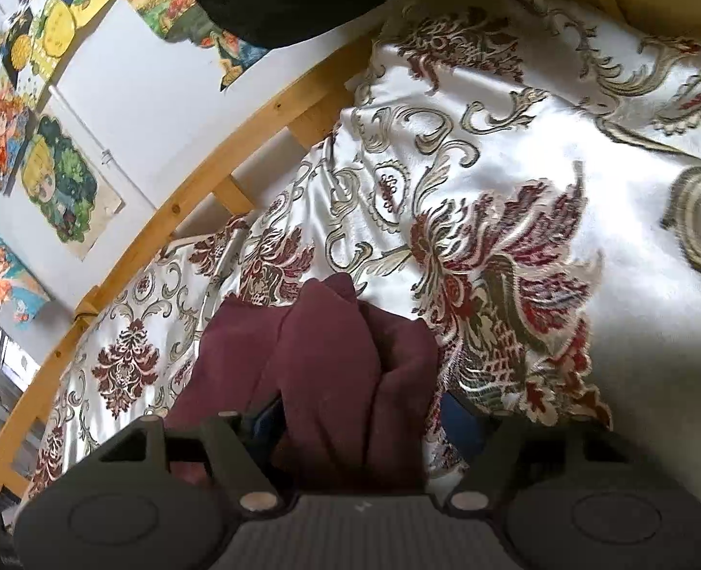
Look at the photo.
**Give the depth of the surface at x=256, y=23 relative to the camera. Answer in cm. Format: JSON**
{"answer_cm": 31.1}

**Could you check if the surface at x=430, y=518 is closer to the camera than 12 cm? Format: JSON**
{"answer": true}

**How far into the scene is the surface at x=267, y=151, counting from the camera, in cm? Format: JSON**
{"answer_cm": 61.1}

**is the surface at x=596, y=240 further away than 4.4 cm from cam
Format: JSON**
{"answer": true}

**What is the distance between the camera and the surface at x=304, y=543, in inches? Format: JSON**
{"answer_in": 1.8}

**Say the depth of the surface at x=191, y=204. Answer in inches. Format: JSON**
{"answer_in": 25.5}

